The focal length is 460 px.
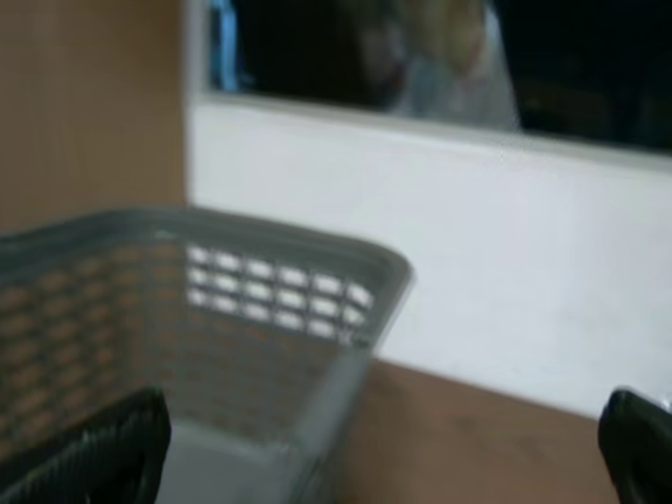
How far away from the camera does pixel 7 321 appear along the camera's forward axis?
36.5cm

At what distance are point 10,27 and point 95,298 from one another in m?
0.30

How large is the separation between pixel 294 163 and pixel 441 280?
0.29 metres

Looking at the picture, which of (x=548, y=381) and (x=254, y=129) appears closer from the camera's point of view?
(x=548, y=381)

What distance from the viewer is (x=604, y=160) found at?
0.55m

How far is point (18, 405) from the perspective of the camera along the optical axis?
382 mm

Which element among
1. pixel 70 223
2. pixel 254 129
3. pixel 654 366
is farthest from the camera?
pixel 254 129

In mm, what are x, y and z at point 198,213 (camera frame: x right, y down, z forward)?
(-132, -37, 457)

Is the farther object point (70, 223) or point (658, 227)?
point (658, 227)

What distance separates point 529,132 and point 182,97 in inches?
20.85

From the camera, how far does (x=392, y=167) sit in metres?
0.66

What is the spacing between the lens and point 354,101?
697 mm

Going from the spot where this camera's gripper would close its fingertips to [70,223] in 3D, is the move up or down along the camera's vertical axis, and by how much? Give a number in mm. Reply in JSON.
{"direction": "up", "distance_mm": 58}

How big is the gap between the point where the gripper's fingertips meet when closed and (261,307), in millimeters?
372

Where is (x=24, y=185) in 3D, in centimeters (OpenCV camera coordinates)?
(-34.5, -7.4, 53.9)

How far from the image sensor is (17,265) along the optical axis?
36.6 centimetres

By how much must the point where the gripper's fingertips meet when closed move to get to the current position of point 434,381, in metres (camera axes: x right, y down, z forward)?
(0.144, 0.165, 0.590)

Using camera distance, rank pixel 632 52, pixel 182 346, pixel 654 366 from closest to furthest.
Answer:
pixel 182 346, pixel 632 52, pixel 654 366

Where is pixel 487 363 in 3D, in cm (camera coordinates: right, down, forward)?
(23.4, 17.1, 67.9)

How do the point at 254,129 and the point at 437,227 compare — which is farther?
the point at 254,129

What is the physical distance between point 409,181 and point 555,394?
1.264 ft

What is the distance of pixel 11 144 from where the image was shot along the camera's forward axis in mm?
517

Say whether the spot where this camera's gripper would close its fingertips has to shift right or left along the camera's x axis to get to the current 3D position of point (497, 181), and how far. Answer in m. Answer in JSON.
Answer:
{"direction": "right", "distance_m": 0.214}

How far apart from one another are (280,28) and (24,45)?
34.0 centimetres

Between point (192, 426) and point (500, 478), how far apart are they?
0.36m

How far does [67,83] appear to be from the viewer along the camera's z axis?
1.833 ft

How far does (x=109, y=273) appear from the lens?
1.461 ft
